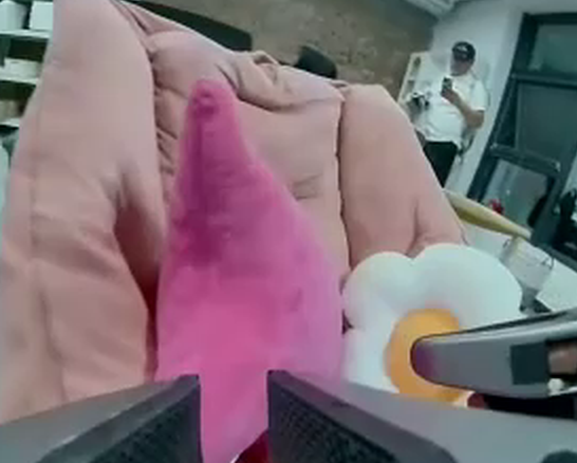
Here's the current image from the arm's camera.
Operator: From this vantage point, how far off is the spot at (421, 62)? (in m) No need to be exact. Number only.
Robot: 3.41
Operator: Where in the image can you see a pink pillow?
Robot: (235, 258)
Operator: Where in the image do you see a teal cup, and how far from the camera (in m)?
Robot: Not in view
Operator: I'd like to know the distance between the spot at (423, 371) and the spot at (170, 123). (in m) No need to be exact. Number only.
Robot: 0.35
